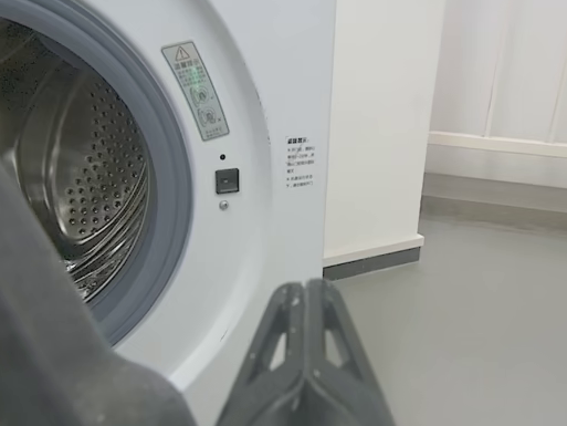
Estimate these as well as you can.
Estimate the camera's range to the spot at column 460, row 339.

Somewhere near 1088 mm.

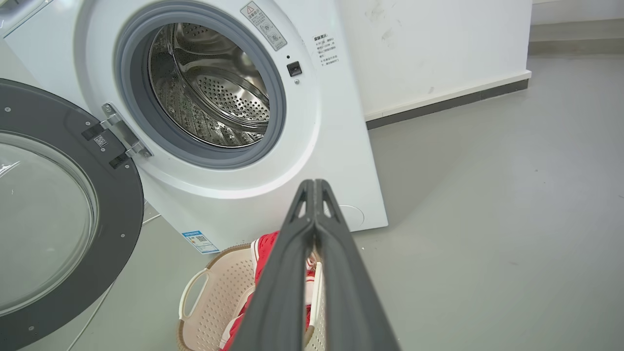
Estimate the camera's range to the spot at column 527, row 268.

Somewhere near 493 mm.

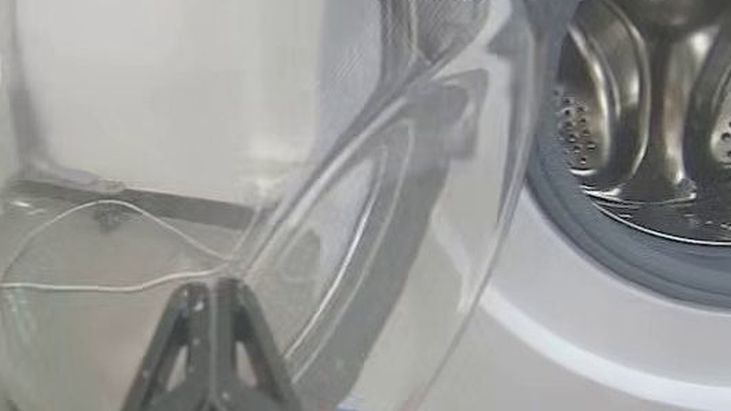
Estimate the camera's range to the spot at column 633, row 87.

Somewhere near 877 mm.

